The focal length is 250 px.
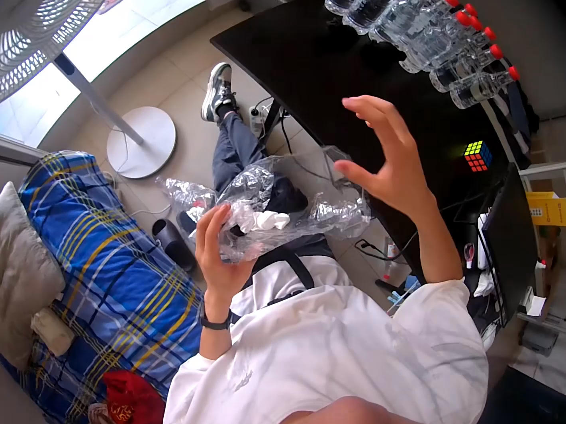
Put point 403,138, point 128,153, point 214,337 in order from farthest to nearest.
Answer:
point 128,153
point 214,337
point 403,138

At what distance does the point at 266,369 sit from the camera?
12.79 inches

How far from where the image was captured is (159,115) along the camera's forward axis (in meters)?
0.962

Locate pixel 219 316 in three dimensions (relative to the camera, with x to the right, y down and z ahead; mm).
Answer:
(-104, 172, 368)

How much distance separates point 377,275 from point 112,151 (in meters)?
1.470

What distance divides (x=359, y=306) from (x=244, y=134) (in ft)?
2.223

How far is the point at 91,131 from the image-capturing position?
0.894 meters

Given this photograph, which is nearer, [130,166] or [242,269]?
[242,269]

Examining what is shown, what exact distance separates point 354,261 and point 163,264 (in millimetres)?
939

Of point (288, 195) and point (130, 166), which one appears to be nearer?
point (288, 195)

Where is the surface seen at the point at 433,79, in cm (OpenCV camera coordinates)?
(39.6, -35.5, 48.4)

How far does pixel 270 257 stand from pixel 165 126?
80.2 centimetres

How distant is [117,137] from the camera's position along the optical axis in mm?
917

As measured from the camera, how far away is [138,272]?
1.804ft

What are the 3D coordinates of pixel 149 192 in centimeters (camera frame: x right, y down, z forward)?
(-61.5, -10.4, 101.3)

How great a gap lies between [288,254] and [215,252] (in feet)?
0.923

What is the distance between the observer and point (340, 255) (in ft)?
4.117

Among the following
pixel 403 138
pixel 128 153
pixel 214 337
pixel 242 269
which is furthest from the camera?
pixel 128 153

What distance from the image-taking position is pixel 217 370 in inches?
13.57

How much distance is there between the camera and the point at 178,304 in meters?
0.598

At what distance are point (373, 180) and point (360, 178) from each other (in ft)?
0.052

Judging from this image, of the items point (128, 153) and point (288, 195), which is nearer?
point (288, 195)

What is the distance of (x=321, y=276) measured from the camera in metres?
0.549
